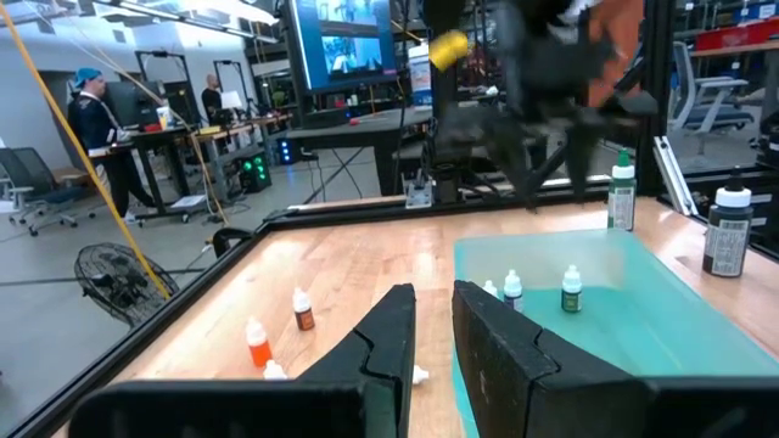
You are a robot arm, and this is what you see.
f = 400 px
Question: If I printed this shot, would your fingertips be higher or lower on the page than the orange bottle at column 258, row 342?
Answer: The fingertips are higher in the shot.

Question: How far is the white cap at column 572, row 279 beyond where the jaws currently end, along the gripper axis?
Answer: About 25.8 cm.

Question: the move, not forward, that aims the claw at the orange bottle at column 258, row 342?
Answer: You'd go 14.3 cm left and 18.6 cm down.

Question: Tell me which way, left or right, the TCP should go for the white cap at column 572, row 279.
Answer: It's right for the white cap at column 572, row 279.

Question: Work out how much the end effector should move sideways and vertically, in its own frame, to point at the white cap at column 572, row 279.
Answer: Move the gripper 17.0 cm right and 13.2 cm down.

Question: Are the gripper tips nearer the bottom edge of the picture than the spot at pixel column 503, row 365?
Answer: No.

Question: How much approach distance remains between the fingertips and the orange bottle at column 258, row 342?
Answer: I'd say 22.5 cm.

